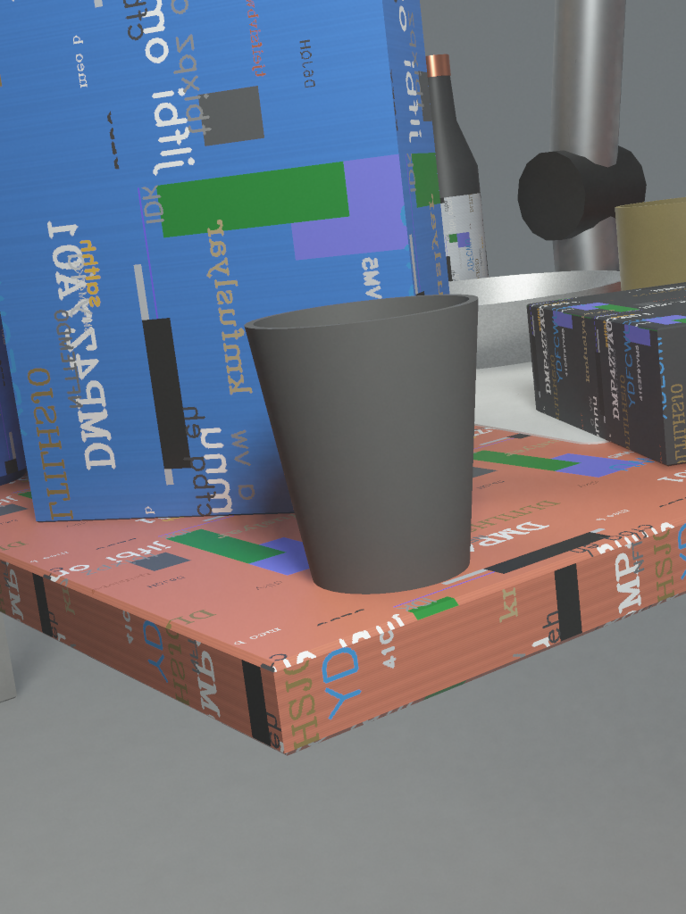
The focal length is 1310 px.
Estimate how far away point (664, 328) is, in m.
0.541
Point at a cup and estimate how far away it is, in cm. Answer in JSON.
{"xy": [375, 435], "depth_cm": 41.2}
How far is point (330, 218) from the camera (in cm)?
51.9
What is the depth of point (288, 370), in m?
0.415
